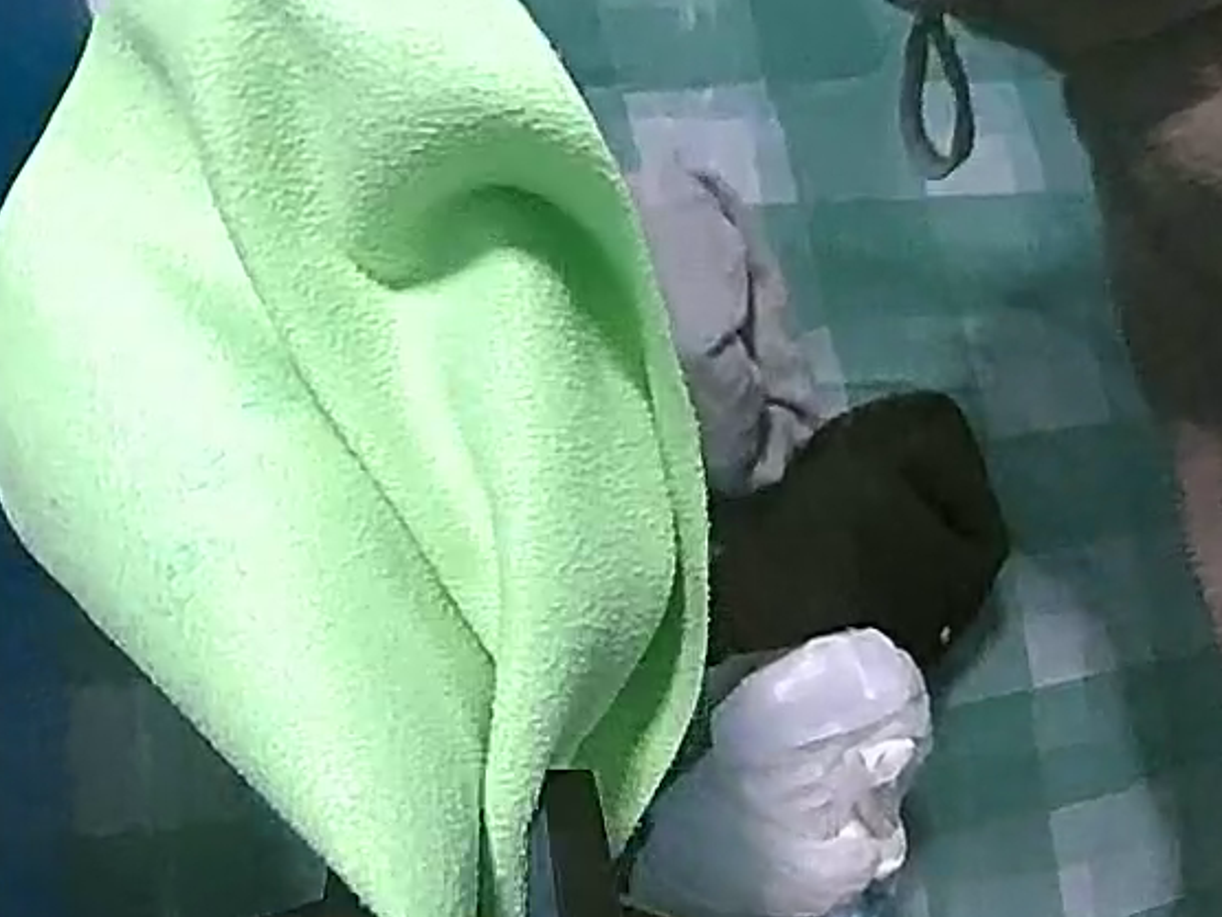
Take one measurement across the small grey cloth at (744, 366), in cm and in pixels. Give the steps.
True span ~ 6.3 cm
Opposite edges: (692, 167), (774, 479)
Span in the image = sqrt((774 - 692)**2 + (479 - 167)**2) = 323 px
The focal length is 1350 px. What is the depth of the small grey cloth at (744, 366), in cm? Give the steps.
Distance from the camera = focal length * true span / span in the image = 1350 * 6.3 / 323 = 26.3 cm
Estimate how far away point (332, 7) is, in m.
0.11
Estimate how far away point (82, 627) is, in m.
0.27
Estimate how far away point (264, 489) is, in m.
0.11
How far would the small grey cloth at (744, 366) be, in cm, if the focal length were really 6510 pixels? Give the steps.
Distance from the camera = focal length * true span / span in the image = 6510 * 6.3 / 323 = 127.0 cm
